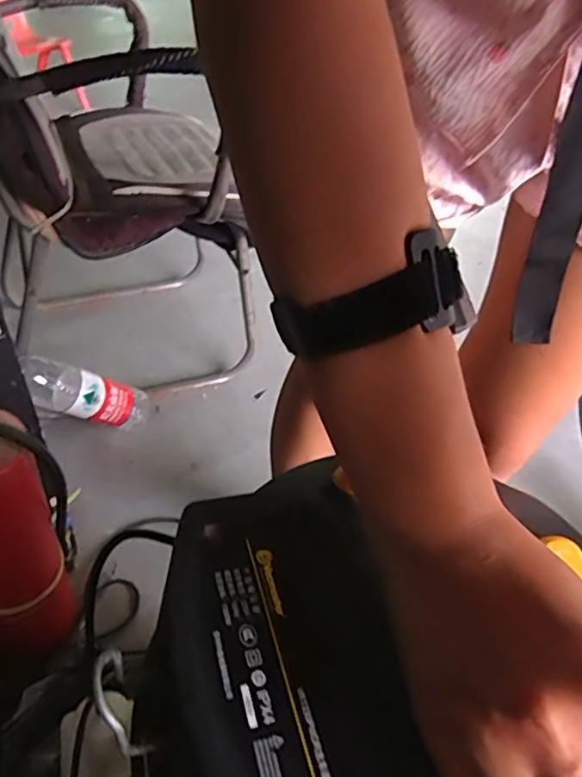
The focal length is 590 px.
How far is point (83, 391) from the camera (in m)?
1.050
